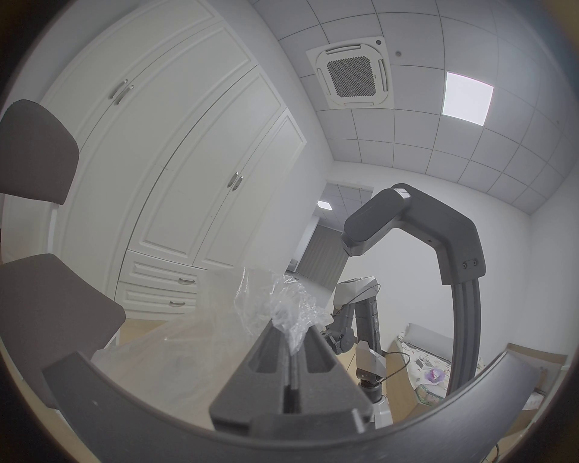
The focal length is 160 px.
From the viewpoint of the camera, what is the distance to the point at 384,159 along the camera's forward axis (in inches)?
91.38

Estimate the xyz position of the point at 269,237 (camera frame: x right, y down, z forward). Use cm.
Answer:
(-28.4, 7.2, 218.9)

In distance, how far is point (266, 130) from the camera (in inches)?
38.61

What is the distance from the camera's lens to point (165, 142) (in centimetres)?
55.2

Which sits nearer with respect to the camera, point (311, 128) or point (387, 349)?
point (387, 349)

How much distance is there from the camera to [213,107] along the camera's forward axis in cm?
65.5

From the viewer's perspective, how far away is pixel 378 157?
7.741 feet

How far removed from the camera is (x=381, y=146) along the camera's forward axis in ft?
6.878

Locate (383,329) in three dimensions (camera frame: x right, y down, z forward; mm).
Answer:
(1285, 1327, 1708)

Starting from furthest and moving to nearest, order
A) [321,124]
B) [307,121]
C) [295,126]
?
1. [321,124]
2. [307,121]
3. [295,126]

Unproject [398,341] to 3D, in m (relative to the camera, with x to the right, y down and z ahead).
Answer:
(1.342, 1.346, 1.412)

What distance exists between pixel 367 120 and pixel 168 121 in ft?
7.791

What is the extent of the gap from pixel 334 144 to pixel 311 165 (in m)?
0.723

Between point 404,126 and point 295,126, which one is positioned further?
point 404,126

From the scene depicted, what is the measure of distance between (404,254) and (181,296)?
8.492ft

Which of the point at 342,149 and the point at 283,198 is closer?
the point at 283,198

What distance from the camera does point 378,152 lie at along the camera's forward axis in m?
2.245

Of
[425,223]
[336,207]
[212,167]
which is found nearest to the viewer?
[425,223]

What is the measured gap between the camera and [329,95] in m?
1.662

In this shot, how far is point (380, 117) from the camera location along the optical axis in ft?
5.352

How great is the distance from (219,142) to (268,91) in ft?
1.766

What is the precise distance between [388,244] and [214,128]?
2440 mm

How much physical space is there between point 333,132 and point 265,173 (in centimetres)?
199.6
